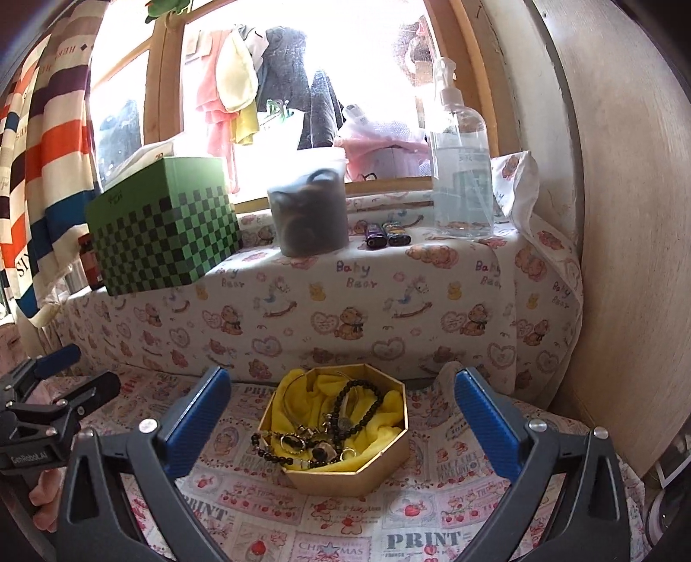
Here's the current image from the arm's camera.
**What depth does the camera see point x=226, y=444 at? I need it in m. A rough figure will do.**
I'd say 0.21 meters.

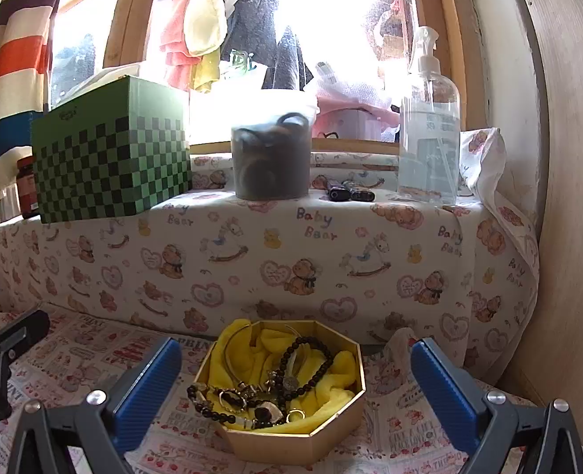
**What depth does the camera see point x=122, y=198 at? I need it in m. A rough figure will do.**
I'd say 0.22 meters.

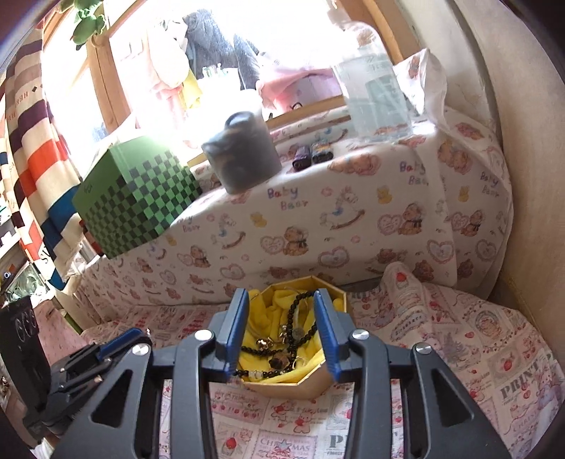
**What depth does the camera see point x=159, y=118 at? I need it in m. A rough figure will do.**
I'd say 0.57 meters.

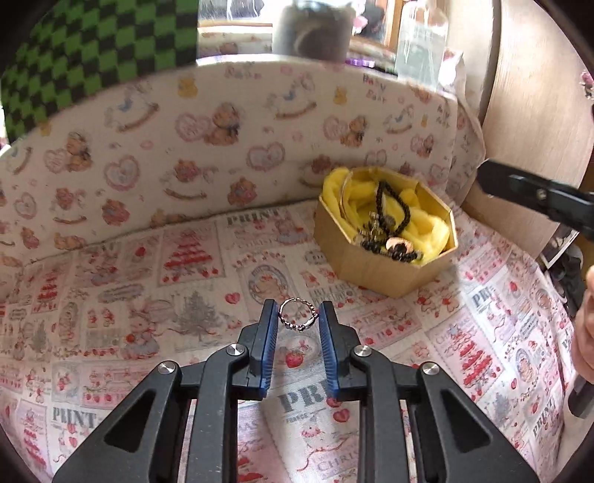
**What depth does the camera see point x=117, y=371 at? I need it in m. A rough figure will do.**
I'd say 0.10 meters.

